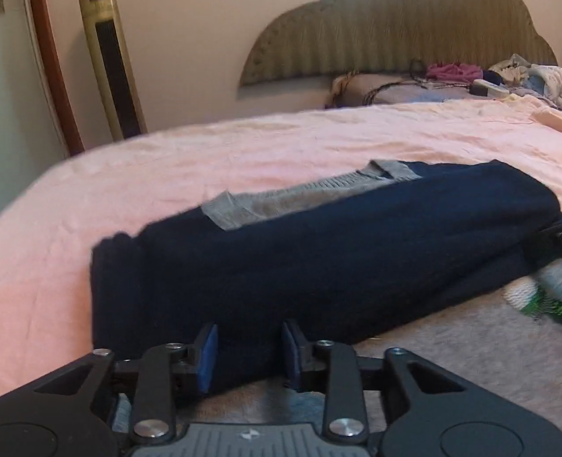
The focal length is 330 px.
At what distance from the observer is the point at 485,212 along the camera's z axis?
0.21m

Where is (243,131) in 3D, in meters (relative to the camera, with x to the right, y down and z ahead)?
(-0.058, -0.157, 0.517)

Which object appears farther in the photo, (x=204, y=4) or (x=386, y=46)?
(x=386, y=46)

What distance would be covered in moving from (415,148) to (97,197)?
394mm

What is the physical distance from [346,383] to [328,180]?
25.7cm

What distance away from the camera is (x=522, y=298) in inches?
6.43

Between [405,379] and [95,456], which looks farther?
[405,379]

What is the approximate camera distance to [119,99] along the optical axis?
39.37 inches

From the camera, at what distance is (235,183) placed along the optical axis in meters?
0.34

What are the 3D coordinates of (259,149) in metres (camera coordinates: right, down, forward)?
(-0.028, -0.104, 0.427)

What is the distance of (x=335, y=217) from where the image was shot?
227mm

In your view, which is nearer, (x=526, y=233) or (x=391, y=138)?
(x=526, y=233)

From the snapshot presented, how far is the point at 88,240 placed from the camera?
0.877ft

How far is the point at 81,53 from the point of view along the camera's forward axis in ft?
3.48

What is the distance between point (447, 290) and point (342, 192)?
5.55 inches

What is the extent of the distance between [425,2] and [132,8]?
1296mm

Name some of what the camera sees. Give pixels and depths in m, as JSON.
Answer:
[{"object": "scalloped headboard", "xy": [396, 31], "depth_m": 1.253}, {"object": "navy garment", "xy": [321, 257], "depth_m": 0.193}, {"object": "fuzzy grey garment", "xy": [476, 346], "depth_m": 0.142}, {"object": "tall gold fan", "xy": [112, 62], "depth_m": 0.933}, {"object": "grey ribbed strip", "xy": [276, 202], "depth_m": 0.285}, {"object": "pink bed sheet", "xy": [210, 164], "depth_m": 0.395}]

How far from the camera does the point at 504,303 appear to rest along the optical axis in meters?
0.16
